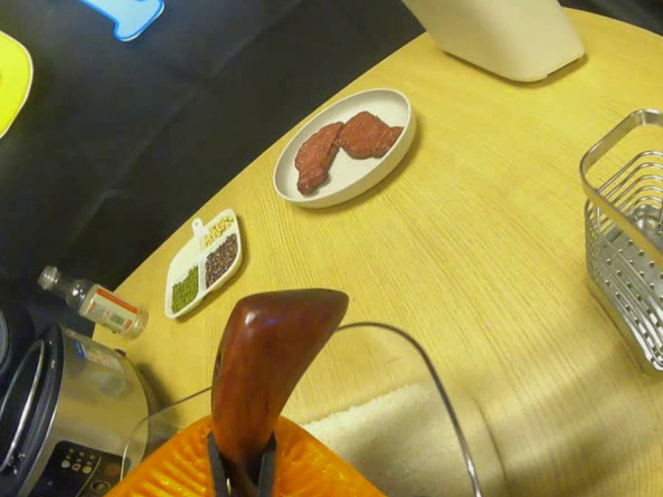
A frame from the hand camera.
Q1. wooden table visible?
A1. yep

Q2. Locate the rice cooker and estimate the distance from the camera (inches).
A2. column 68, row 413, 8 inches

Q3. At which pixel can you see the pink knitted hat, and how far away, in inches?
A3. I can't answer that: there isn't a pink knitted hat in the photo.

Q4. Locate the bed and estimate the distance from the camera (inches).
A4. No bed in view, so I can't say.

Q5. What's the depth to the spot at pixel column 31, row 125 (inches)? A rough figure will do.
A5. 19 inches.

